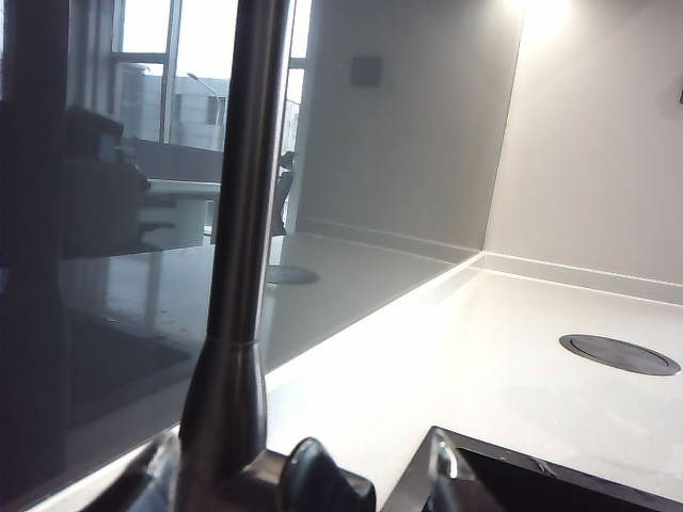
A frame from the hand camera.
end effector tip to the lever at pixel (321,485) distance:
0.06 meters
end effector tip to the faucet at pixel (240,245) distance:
0.12 meters
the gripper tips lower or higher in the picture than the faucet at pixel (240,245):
lower
